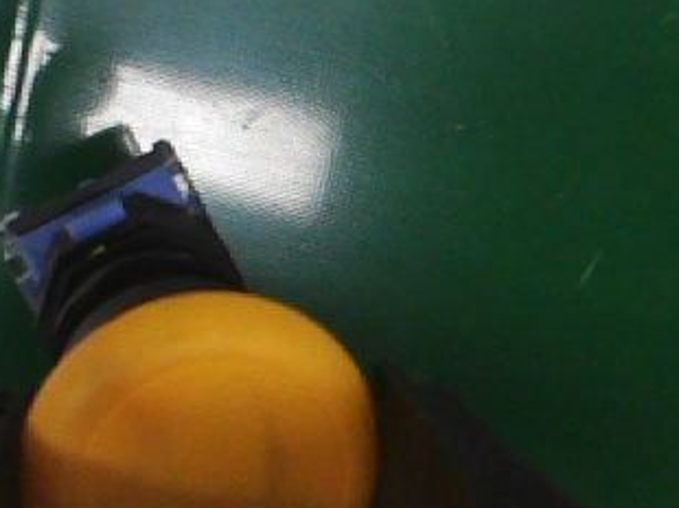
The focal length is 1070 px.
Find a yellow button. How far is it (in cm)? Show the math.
Position in the image: (198, 474)
Edges: (22, 463), (375, 463)
Span in the image = 375 - 22 = 353 px
Real span ~ 3.8 cm
Distance from the camera = focal length * real span / span in the image = 1070 * 3.8 / 353 = 11.5 cm
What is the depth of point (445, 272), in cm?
22.0
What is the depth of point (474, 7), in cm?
21.4
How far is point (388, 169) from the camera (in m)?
0.216
